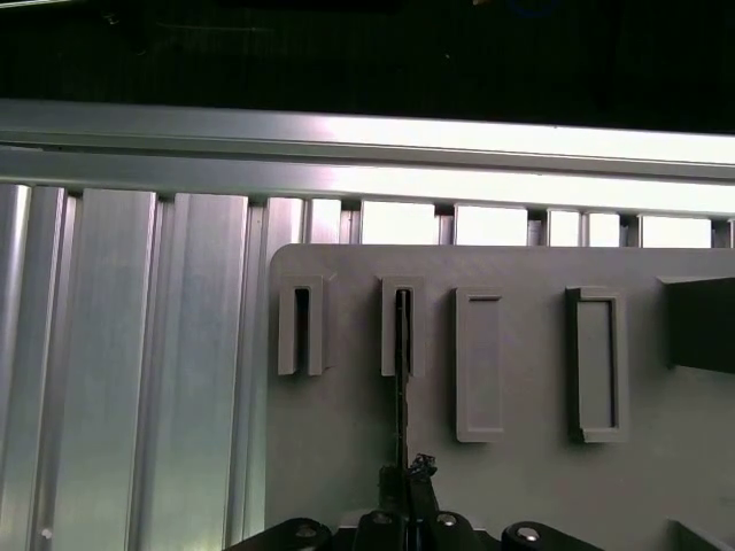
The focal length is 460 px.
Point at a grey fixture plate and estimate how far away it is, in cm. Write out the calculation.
Pixel: (613, 493)
Edges: (500, 530), (503, 248)
Size in pixels = √((503 - 500)² + (530 - 248)²) = 282 px
True size ≈ 11.3 cm
Distance = focal length × true size / size in pixels = 460 × 11.3 / 282 = 18.4 cm
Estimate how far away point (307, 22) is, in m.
1.01
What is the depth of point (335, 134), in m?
0.19
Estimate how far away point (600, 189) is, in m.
0.20
